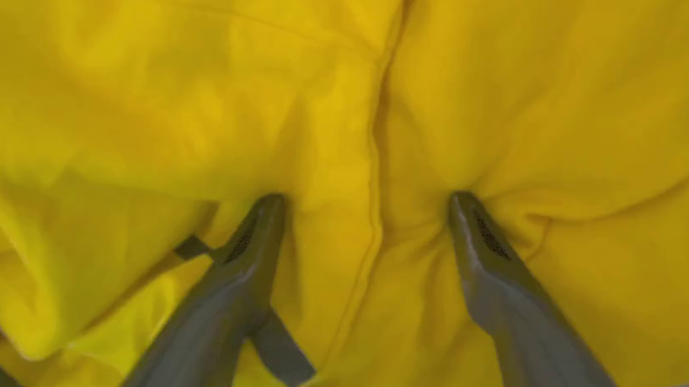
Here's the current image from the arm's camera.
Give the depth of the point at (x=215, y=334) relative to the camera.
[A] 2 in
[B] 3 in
B
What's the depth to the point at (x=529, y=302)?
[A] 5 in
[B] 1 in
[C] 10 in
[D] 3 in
D
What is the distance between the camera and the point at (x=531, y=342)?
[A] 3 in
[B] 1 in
A
